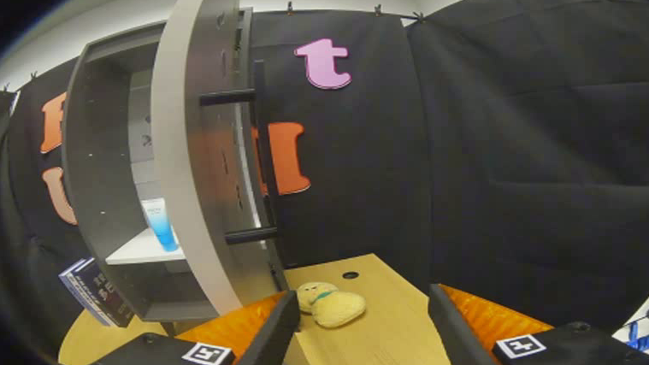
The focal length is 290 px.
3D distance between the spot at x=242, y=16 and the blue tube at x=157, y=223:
0.45 metres
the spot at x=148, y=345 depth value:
0.07 metres
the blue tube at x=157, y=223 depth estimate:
0.48 metres
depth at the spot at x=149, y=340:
0.07 metres
